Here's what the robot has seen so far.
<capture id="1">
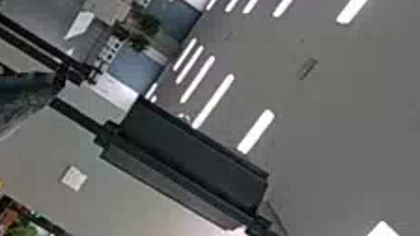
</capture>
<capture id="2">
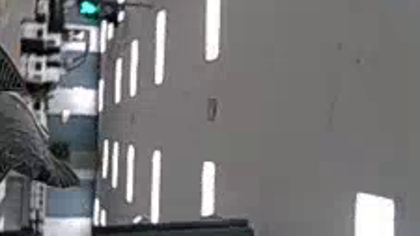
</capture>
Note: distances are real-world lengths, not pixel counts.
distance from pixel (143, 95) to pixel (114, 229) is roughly 6.15 m
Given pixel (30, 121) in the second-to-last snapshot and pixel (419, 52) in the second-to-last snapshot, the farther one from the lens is pixel (419, 52) in the second-to-last snapshot.
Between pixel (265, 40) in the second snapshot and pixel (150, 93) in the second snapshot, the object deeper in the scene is pixel (150, 93) in the second snapshot.
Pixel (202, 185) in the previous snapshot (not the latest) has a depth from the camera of 1.74 m.
